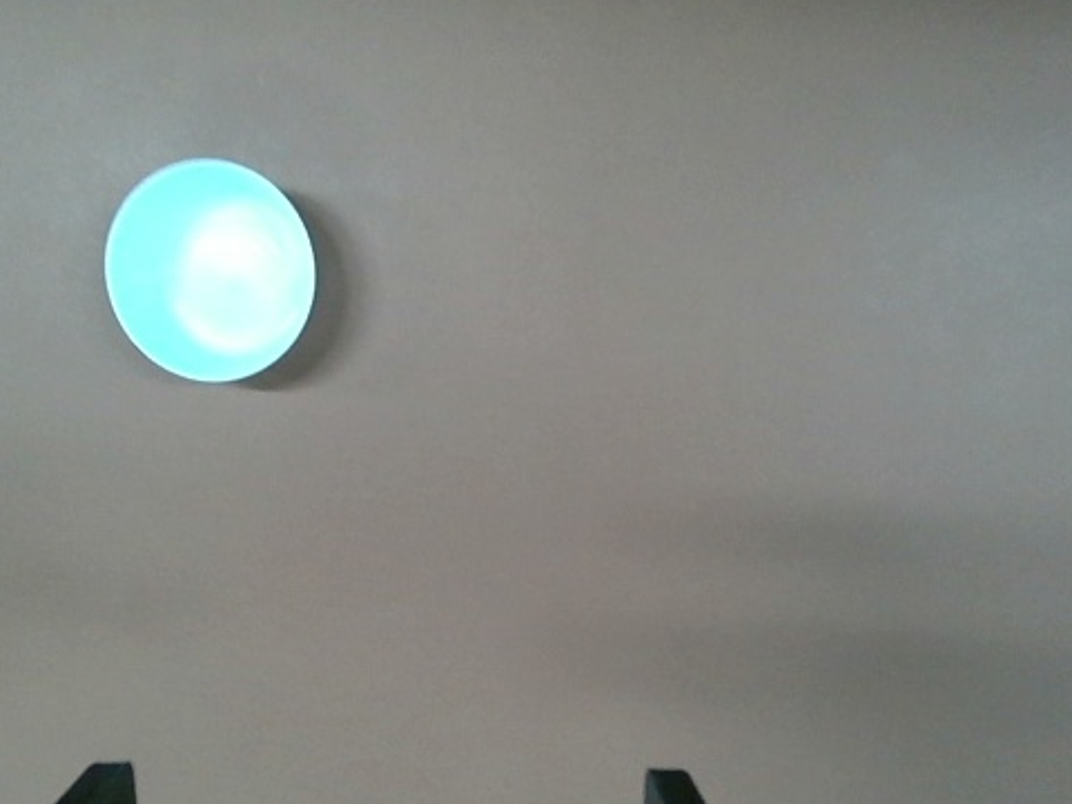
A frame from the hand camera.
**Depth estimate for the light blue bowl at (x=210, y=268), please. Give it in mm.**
roughly 515 mm

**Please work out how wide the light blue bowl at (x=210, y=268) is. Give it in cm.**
roughly 11.6 cm

